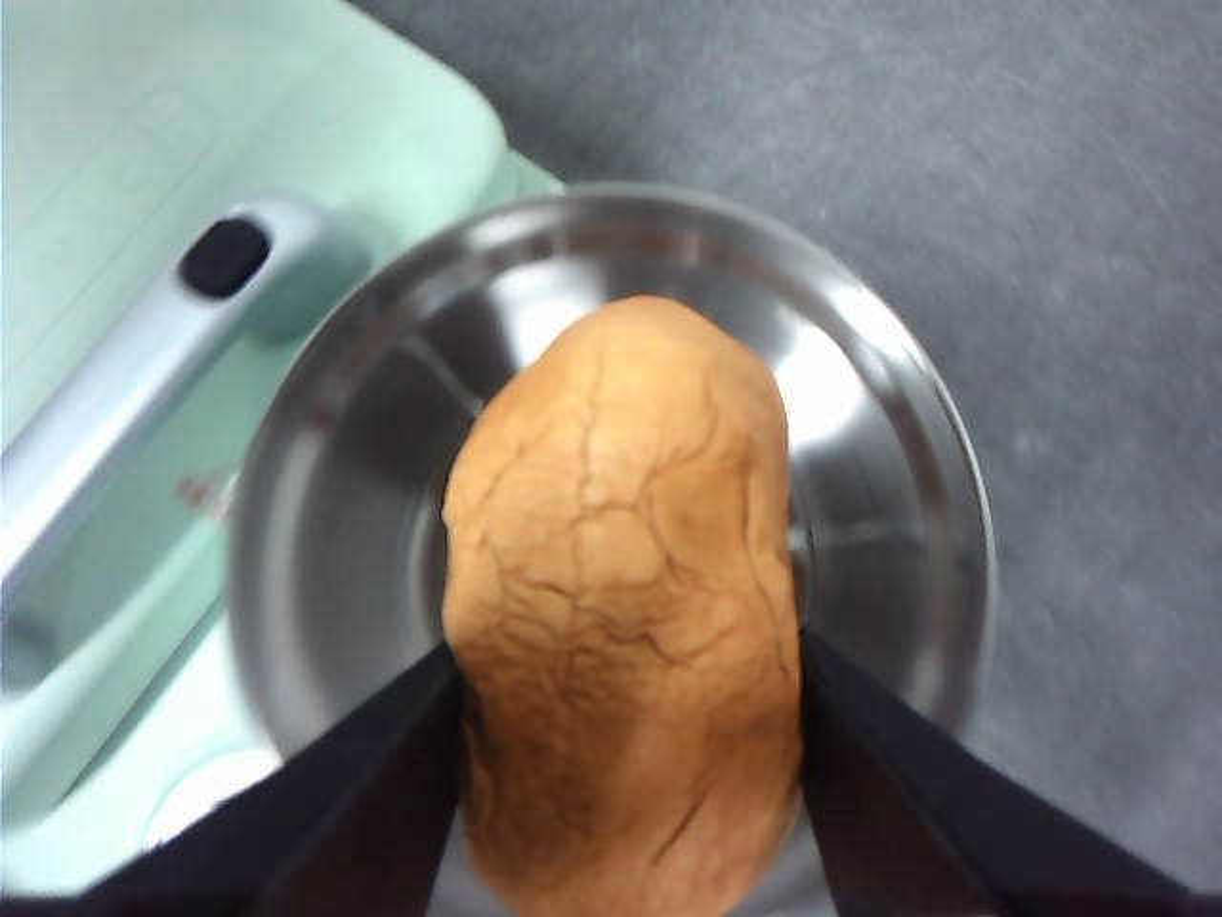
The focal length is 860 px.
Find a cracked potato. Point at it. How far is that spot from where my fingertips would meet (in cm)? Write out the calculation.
Where the fingertips would meet: pixel (633, 662), depth: about 12.3 cm
Cracked potato: pixel (625, 608), depth: about 10.3 cm
Ahead = object depth - fingertip depth = 10.3 - 12.3 = -2.0 cm
Right of the fingertips: about -0.1 cm
Down from the fingertips: about -1.1 cm
Distance = sqrt(ahead^2 + right^2 + down^2) = sqrt((-2.0)^2 + (-0.1)^2 + (-1.1)^2) = 2.3 cm
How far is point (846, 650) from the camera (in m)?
0.198
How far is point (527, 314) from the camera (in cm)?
19.7
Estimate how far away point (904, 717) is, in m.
0.095
